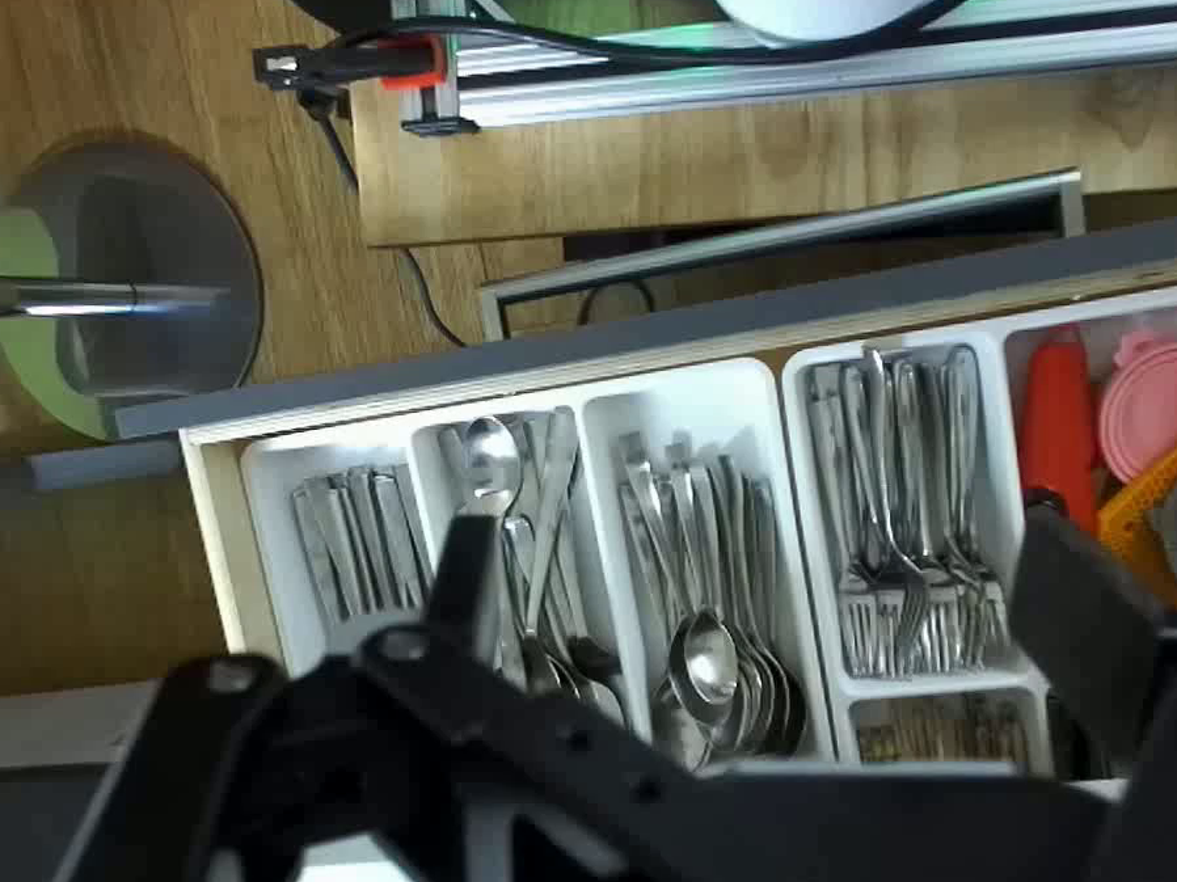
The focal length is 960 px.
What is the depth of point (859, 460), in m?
0.60
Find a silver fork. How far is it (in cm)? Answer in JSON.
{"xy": [872, 435], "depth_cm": 60.0}
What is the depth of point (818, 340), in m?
0.57
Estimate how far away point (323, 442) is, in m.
0.63
